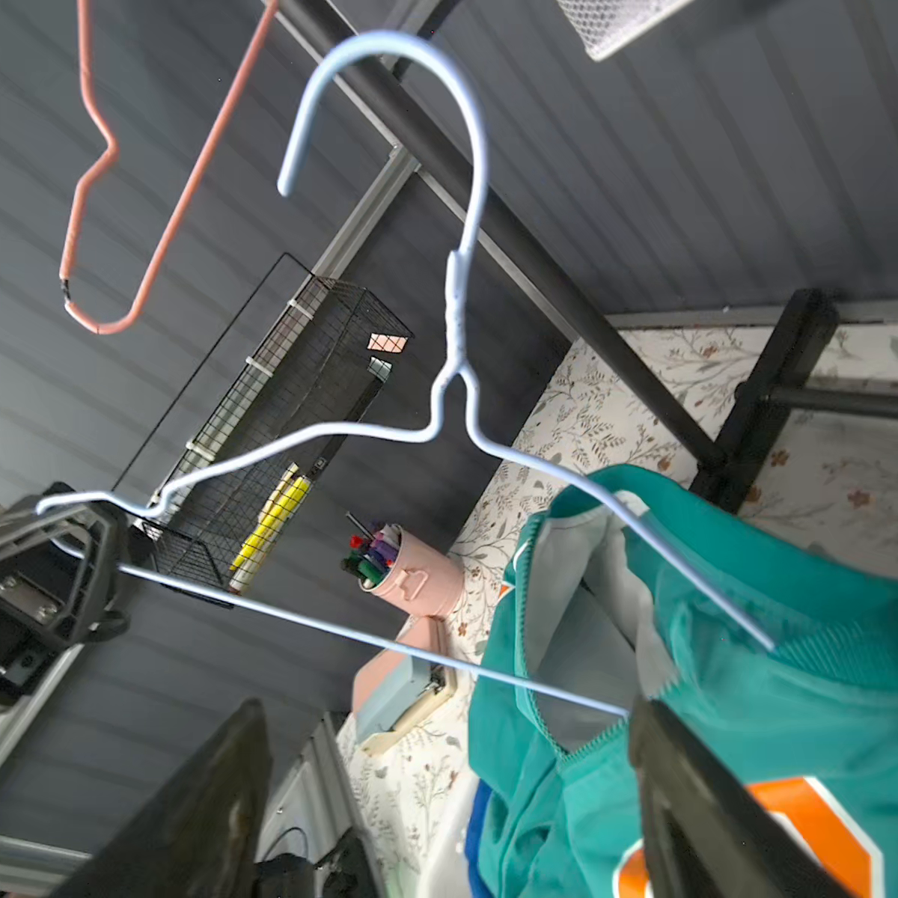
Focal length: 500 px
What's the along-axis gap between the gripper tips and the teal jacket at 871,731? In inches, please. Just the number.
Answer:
2.4
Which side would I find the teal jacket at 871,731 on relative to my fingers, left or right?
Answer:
right
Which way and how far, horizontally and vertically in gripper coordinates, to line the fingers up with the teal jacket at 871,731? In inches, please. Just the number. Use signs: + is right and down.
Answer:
6.0, 3.4
